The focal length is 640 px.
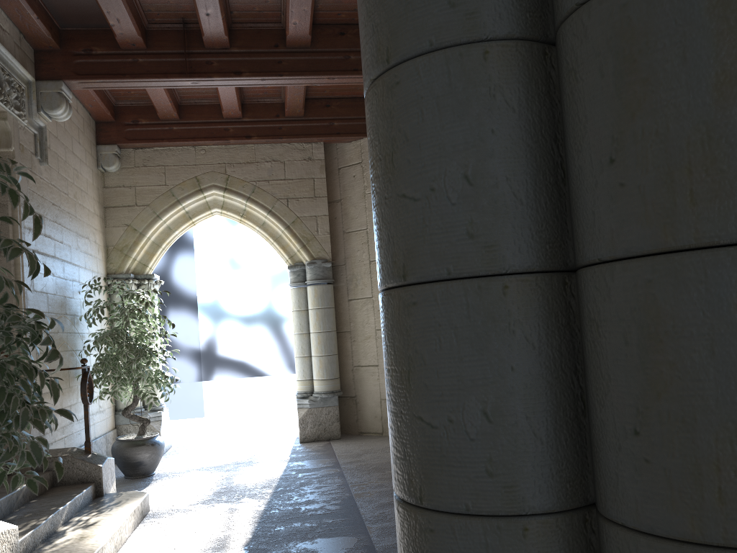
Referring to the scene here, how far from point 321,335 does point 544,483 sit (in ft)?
18.5

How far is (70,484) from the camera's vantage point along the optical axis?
3.96m

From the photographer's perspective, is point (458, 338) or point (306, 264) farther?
point (306, 264)

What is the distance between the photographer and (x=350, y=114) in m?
6.26

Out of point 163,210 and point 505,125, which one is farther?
point 163,210

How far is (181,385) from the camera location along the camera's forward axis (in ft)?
39.2

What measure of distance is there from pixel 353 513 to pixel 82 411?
8.52ft

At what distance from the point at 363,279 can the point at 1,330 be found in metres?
4.59

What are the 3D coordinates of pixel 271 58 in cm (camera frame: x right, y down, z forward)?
(-71, -182, 469)

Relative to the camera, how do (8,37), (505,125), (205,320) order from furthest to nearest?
(205,320), (8,37), (505,125)

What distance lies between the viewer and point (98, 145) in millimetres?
5915

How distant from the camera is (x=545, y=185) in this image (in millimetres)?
628

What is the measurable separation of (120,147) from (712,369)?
6.34 m

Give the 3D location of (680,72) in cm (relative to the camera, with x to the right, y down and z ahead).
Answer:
(25, -19, 51)

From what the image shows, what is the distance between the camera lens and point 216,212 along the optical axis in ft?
20.9

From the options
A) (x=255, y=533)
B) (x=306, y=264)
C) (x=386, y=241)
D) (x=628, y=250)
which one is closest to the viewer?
(x=628, y=250)

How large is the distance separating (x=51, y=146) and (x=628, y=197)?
16.4 feet

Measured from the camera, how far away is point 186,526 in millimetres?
3583

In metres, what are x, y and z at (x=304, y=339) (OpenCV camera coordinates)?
(-0.64, 0.33, 6.36)

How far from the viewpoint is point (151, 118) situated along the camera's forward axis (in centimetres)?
601

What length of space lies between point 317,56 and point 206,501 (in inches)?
128

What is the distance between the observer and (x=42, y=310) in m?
4.31
